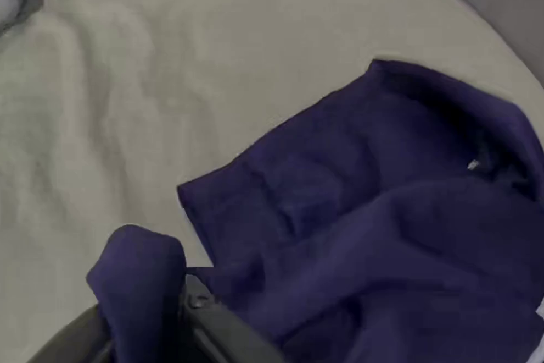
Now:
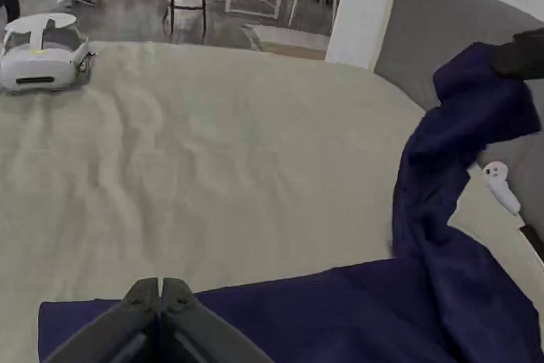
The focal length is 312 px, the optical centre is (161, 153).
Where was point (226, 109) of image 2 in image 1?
[242, 16]
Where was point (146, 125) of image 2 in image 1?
[123, 59]
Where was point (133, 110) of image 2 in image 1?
[102, 37]
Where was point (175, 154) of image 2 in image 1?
[174, 104]
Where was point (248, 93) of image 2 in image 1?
out of view
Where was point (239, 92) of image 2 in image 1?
out of view
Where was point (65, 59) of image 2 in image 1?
out of view
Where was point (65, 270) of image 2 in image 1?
out of view
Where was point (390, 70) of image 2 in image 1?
out of view
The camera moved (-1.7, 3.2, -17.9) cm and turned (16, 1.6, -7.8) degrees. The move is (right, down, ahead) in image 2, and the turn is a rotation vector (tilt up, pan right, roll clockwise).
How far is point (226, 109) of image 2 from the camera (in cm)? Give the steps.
In image 1: (242, 16)
Lens distortion: too large to triangulate
Depth ≈ 56.6 cm
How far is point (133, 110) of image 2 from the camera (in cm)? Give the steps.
In image 1: (102, 37)
Lens distortion: too large to triangulate
Depth ≈ 53.5 cm
